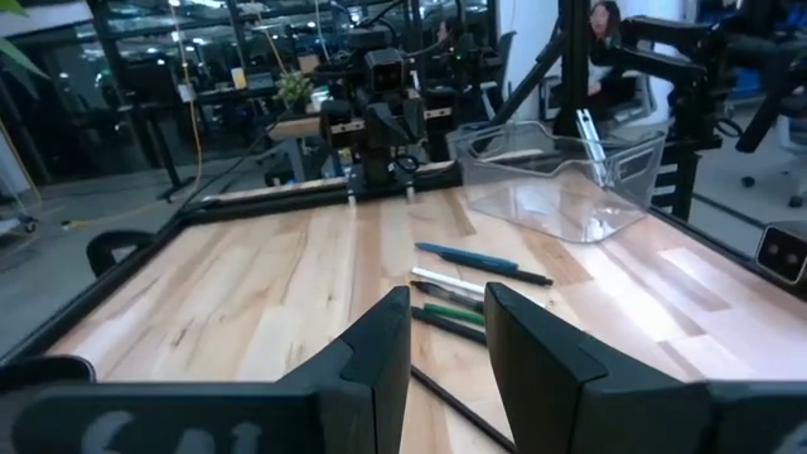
Align with the black pen seen at (452, 257): left or right? Format: JSON -> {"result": "right"}
How far is the black pen seen at (452, 257) beyond where the jaws currently end, along the gripper axis (cm)? Format: JSON -> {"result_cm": 35.9}
